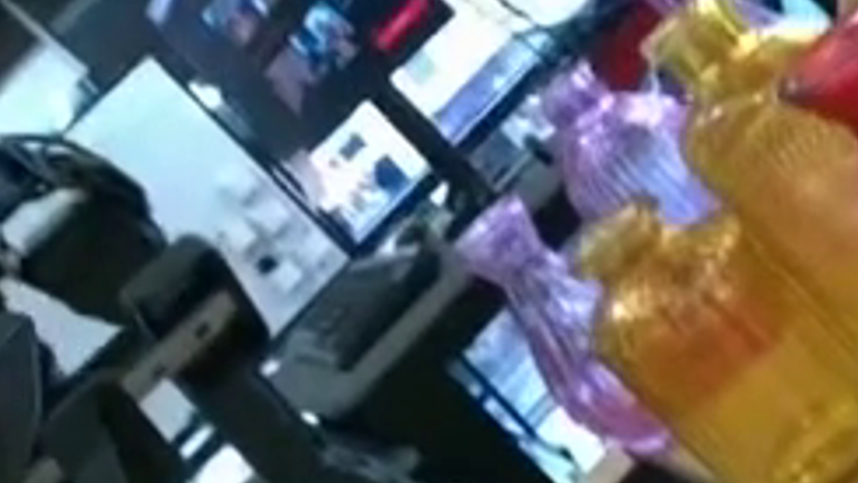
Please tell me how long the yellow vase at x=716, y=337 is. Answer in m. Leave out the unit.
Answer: 0.099
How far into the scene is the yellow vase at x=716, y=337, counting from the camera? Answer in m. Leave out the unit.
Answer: 0.324
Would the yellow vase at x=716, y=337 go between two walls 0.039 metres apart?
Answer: no
